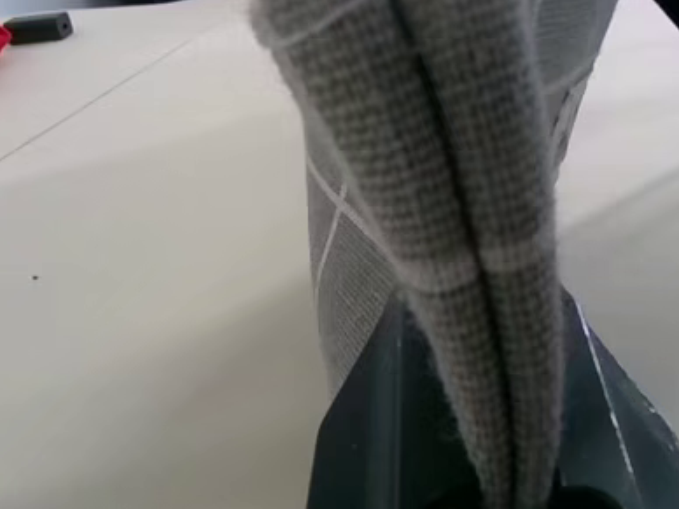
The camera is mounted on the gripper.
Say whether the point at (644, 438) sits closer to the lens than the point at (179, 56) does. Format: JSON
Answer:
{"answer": true}
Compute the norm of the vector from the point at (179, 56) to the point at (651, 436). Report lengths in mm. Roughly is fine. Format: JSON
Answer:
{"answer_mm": 589}
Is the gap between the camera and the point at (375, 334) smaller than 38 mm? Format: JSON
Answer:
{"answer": false}
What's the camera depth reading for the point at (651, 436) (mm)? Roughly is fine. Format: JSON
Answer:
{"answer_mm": 61}
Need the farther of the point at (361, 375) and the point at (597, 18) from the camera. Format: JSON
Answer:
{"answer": "point at (597, 18)"}
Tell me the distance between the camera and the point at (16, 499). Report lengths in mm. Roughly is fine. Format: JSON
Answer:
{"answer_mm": 177}
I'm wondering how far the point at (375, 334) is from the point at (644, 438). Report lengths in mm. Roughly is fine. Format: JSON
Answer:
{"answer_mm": 29}
